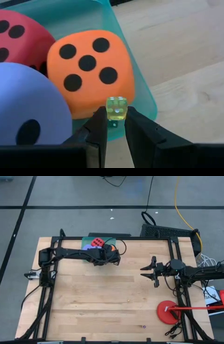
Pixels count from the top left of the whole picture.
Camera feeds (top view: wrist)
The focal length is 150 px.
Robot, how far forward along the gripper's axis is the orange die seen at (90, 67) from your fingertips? 3.9 cm
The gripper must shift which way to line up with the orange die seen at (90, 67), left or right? Left
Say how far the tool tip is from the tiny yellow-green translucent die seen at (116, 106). 0.7 cm
